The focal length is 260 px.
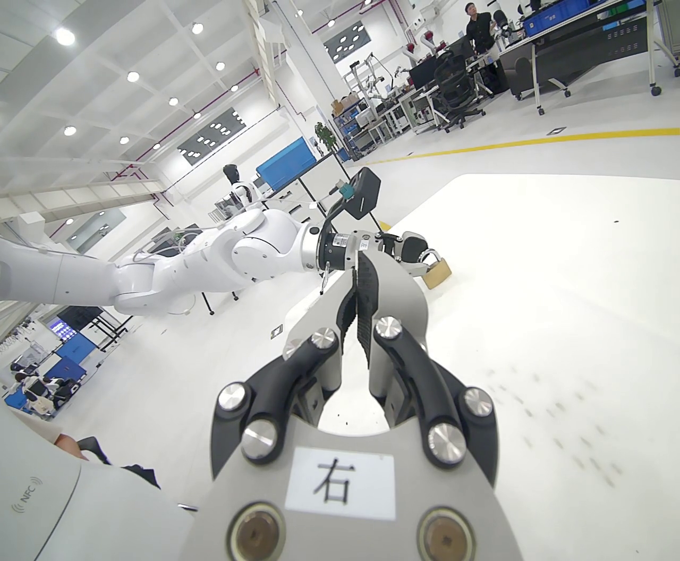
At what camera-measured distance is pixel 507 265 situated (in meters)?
0.336

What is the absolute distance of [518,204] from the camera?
41.9 cm

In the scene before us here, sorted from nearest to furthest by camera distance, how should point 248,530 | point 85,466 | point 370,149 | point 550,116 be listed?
point 248,530
point 85,466
point 550,116
point 370,149

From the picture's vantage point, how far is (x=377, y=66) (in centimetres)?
523.3

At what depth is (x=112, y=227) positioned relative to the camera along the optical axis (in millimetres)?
4964

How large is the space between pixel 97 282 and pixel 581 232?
2.371ft

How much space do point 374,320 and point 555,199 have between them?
437mm

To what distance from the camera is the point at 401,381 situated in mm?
78

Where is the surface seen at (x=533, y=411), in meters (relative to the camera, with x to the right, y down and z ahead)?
(0.157, 0.116, 0.200)

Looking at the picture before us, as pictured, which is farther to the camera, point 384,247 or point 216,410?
point 384,247

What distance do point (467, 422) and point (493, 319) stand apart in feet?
0.868

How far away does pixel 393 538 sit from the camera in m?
0.043

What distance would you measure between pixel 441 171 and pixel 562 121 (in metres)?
1.110

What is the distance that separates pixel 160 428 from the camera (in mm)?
2103

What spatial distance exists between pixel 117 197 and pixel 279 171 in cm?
476.8

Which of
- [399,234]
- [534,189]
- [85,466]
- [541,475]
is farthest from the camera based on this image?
[399,234]

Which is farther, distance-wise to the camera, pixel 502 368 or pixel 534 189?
pixel 534 189

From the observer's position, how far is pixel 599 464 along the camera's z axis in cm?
15.1

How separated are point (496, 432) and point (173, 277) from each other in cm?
48.4

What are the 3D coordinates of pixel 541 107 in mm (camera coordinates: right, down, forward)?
(2097, -1709, 2532)

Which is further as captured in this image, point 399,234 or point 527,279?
point 399,234

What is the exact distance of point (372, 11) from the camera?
5.007 m

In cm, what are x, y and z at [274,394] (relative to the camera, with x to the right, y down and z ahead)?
(-1.8, 3.4, 6.8)
